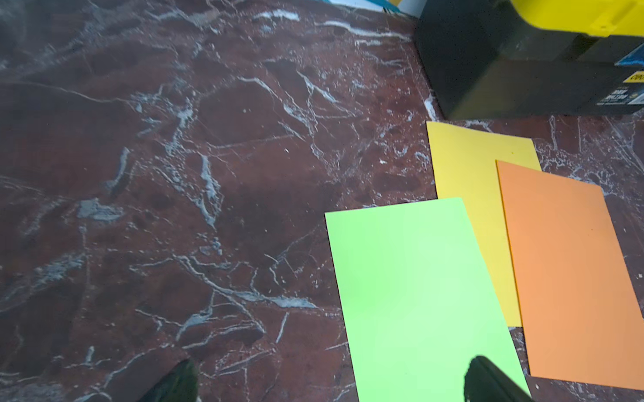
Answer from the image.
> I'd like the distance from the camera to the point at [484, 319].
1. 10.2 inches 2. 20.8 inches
1
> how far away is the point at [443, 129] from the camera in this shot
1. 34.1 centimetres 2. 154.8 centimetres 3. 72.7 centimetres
1
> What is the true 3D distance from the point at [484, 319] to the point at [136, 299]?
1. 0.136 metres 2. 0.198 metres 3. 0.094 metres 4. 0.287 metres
4
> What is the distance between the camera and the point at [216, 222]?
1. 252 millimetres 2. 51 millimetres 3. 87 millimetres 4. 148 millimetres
1
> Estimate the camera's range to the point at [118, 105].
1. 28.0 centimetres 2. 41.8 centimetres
1
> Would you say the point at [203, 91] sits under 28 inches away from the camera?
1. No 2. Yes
2
